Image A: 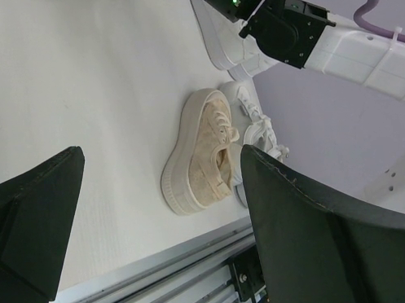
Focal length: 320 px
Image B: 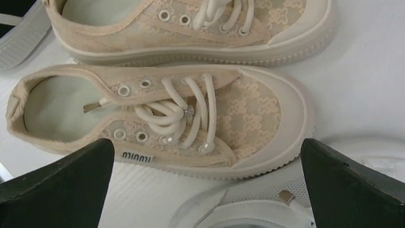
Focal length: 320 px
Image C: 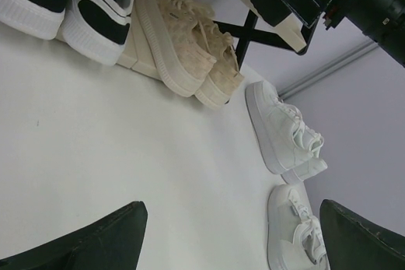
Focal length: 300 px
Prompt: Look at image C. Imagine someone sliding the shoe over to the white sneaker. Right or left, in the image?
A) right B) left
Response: A) right

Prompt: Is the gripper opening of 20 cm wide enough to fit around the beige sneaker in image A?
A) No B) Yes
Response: B) Yes

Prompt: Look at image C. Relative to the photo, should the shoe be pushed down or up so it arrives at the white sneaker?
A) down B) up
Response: A) down

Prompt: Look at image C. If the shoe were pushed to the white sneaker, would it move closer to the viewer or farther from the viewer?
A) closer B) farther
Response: B) farther

